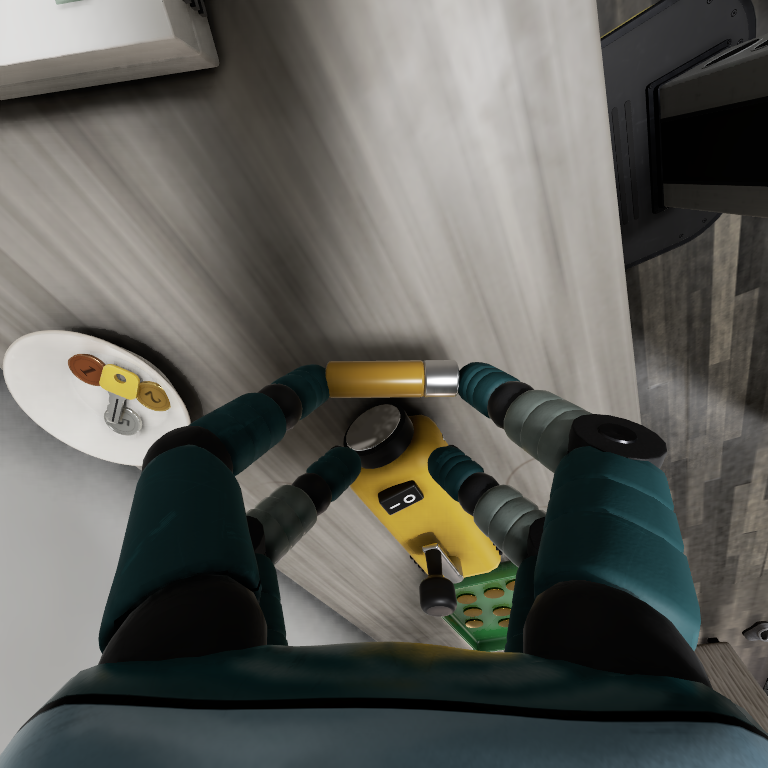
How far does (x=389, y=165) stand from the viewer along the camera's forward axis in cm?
14.7

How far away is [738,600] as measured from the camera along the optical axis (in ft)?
7.06

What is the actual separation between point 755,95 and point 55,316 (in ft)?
2.70

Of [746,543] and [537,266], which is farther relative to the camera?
[746,543]

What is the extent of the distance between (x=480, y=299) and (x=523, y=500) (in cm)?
11.8

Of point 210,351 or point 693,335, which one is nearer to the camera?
point 210,351

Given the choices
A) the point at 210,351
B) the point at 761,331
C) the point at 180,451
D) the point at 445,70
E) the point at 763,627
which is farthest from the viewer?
the point at 763,627

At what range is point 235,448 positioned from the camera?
0.256 feet

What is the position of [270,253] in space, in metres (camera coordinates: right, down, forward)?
(-0.062, -0.071, 0.170)

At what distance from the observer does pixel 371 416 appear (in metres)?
0.21

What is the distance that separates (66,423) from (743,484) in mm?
2383

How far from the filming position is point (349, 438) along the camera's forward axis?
0.20 meters

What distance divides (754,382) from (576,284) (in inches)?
64.98

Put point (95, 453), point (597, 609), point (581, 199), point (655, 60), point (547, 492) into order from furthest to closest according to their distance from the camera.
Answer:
point (655, 60), point (547, 492), point (95, 453), point (581, 199), point (597, 609)

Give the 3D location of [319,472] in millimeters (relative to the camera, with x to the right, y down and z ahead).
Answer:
(-24, 33, 117)

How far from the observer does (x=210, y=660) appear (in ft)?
0.11

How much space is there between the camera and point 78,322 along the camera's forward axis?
19.5 cm

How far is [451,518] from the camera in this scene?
0.706 feet

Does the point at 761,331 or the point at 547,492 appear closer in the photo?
the point at 547,492

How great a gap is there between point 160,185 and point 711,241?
136.6 cm

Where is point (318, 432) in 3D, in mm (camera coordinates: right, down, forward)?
(-51, 38, 242)

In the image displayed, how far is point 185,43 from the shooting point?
0.351 feet

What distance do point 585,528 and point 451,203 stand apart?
0.15 meters
